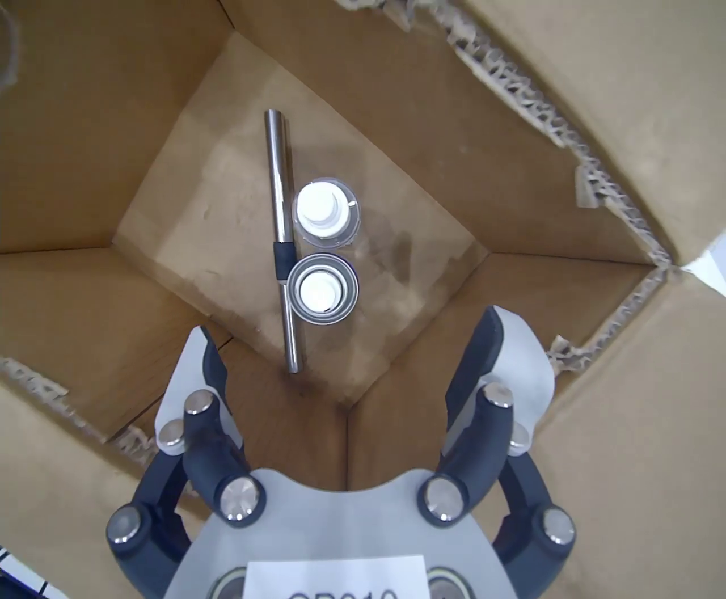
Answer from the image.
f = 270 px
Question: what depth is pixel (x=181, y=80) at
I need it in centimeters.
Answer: 19.5cm

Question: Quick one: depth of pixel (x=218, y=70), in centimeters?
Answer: 21.1cm

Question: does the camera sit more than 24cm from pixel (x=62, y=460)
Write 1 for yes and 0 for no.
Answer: 0

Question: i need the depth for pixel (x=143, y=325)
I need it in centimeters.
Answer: 20.5cm

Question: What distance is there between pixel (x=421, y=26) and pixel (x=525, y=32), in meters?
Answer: 0.035m

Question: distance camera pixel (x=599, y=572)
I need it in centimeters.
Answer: 11.3cm

